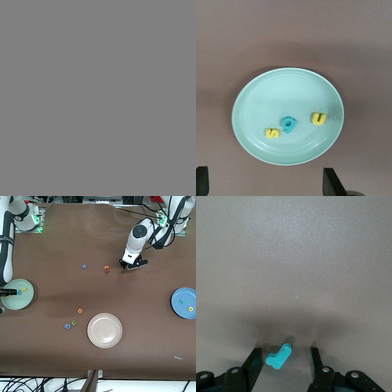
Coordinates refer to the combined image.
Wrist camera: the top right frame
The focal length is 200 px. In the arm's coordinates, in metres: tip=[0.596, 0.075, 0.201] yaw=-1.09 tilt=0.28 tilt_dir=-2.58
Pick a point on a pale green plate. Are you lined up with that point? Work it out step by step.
Pale green plate: at (254, 101)
Going straight down, the gripper lands at: (270, 92)
Offset right in the picture ≈ -0.028 m
Offset up in the picture ≈ -0.013 m
Picture right, in the arm's axes = (cos(yaw), sin(yaw)) = (cos(-1.09), sin(-1.09)) = (0.462, -0.887)
Picture up, in the arm's axes = (-sin(yaw), cos(yaw)) = (0.887, 0.462)
Move = offset right * picture right + offset up * picture up = -0.028 * (0.462, -0.887) + (-0.013) * (0.887, 0.462) = (-0.024, 0.019) m
Target = tip + move = (0.596, 0.075) + (-0.024, 0.019) = (0.572, 0.094) m
Length of the move = sqrt((-0.024)^2 + 0.019^2) = 0.031 m
Lined up (within 0.02 m)? 0.031 >= 0.02, so no
